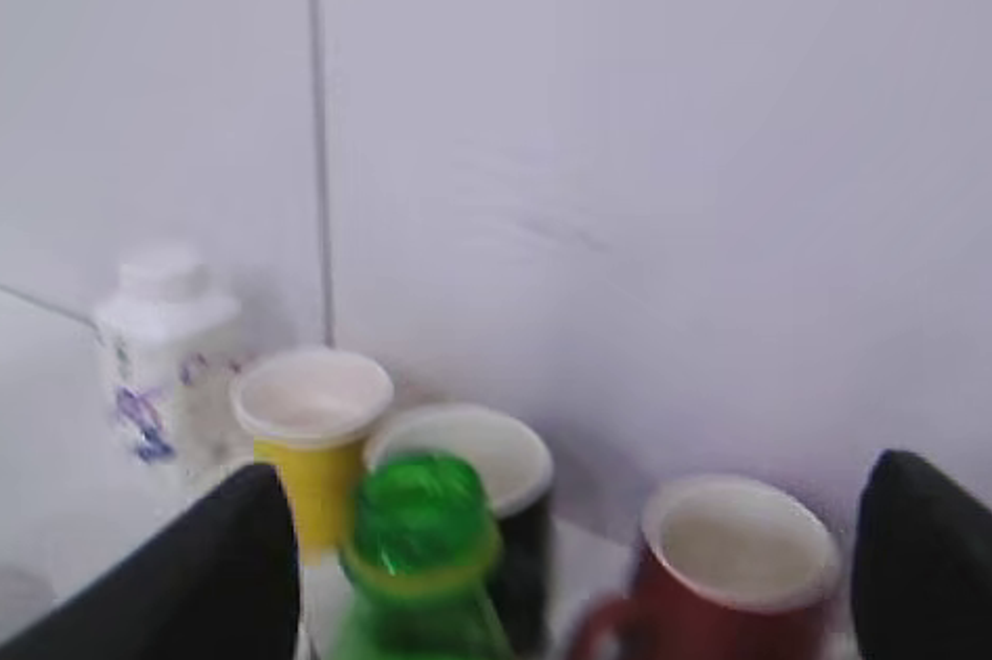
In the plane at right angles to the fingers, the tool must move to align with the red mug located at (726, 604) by 5.7 cm to the right and 18.2 cm down.
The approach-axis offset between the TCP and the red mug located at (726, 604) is 20.7 cm.
